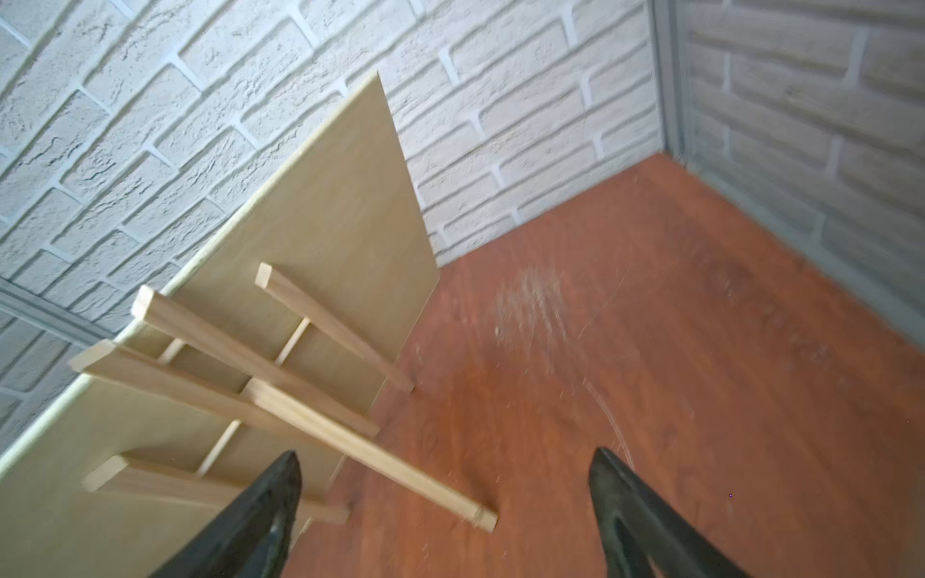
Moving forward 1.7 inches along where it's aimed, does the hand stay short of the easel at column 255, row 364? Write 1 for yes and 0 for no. 1
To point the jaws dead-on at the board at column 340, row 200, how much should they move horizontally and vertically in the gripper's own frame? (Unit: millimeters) Left by 85 millimeters / up by 29 millimeters
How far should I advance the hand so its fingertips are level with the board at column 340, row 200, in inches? Approximately 7.4 inches
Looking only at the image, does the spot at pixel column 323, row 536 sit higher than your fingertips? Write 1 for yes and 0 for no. 0
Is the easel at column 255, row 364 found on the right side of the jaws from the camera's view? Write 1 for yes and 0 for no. 0
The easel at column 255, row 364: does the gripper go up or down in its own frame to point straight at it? Down
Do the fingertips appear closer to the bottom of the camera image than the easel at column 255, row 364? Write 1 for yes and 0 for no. 1
